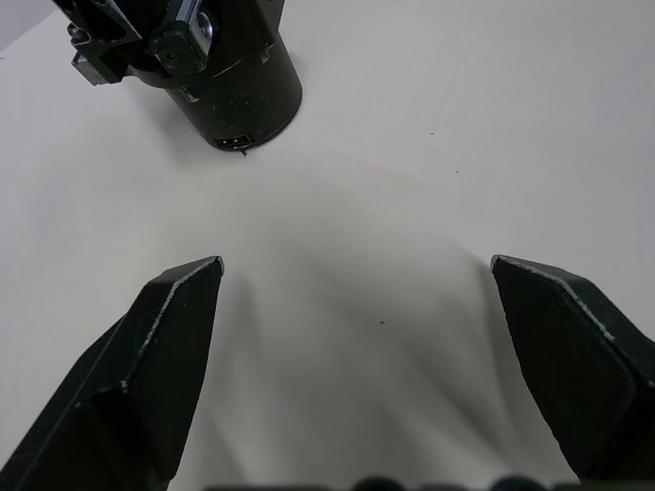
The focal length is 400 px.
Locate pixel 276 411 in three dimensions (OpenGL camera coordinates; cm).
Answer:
(-1.3, -4.6, -10.8)

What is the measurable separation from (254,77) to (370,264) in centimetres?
7.7

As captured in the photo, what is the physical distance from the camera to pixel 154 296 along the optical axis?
0.07 m

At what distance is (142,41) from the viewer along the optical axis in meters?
0.10

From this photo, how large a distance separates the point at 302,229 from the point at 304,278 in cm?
1.9

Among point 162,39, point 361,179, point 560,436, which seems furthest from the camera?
point 361,179

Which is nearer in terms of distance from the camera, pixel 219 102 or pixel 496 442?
pixel 496 442

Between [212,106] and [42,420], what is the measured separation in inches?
4.55

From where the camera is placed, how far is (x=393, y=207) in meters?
0.13

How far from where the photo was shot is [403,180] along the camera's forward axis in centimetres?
13.3

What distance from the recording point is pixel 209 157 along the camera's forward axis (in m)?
0.17

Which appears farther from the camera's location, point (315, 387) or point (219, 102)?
point (219, 102)

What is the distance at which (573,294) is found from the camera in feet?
0.23

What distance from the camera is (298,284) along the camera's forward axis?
0.12 metres

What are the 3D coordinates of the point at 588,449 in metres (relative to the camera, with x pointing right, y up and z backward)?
(0.044, -0.034, -0.065)

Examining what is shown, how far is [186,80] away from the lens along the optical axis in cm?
12.7

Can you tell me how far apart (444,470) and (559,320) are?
0.05m

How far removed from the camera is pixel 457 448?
9.4cm

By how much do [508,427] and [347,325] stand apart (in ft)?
0.15

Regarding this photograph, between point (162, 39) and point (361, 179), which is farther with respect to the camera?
point (361, 179)

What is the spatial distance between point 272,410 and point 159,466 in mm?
47

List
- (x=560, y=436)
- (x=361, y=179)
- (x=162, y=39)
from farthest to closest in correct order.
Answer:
(x=361, y=179) → (x=162, y=39) → (x=560, y=436)

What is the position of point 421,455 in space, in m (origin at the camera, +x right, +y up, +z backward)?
(0.023, -0.051, -0.095)
